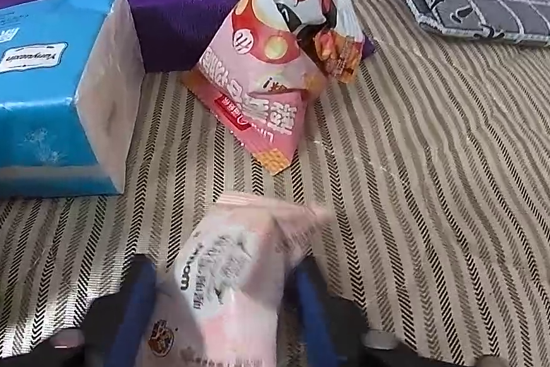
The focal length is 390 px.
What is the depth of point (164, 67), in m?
0.21
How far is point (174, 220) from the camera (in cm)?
14.7
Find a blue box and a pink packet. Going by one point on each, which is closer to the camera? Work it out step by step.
Blue box: at (21, 100), depth ≈ 11.4 cm
Pink packet: at (291, 35), depth ≈ 14.2 cm
Comparison: 11.4 < 14.2
Closer: blue box
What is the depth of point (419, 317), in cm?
11.4
